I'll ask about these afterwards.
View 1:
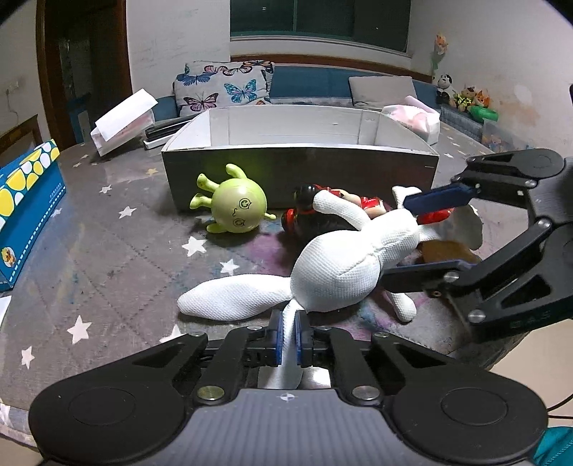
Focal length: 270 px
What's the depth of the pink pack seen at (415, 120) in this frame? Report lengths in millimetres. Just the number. 460
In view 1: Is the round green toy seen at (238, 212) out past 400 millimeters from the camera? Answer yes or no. no
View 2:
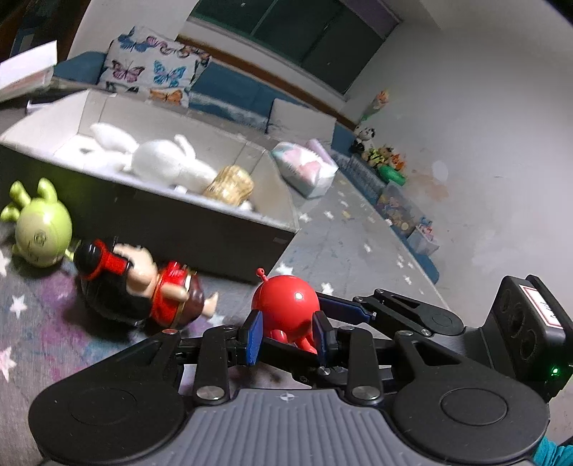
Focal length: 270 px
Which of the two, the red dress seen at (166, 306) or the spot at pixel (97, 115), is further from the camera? spot at pixel (97, 115)
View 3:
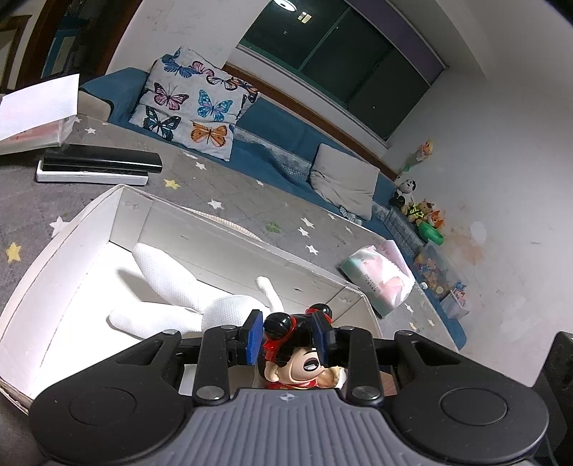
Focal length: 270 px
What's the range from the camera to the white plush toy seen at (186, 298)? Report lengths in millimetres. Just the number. 195
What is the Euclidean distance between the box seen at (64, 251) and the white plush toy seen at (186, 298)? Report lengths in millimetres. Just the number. 101
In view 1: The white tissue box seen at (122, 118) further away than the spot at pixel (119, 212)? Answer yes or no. yes
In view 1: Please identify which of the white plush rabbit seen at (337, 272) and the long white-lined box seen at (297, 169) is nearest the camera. white plush rabbit
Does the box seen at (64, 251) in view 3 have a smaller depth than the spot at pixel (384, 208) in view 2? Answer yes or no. yes
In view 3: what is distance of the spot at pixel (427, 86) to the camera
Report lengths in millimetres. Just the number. 2500
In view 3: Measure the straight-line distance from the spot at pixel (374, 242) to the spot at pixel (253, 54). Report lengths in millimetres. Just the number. 2092
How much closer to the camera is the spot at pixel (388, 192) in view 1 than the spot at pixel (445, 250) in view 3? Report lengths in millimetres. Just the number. 1809
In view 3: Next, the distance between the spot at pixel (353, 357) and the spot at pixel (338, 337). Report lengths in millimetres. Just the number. 33
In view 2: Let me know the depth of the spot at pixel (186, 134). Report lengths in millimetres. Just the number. 318
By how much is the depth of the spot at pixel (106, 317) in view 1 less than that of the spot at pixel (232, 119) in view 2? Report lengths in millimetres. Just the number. 1618
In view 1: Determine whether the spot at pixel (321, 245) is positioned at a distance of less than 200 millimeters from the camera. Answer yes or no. yes
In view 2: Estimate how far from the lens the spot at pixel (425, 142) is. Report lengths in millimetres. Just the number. 2076
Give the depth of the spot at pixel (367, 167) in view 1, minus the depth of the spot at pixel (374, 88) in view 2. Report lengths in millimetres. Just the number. -2275
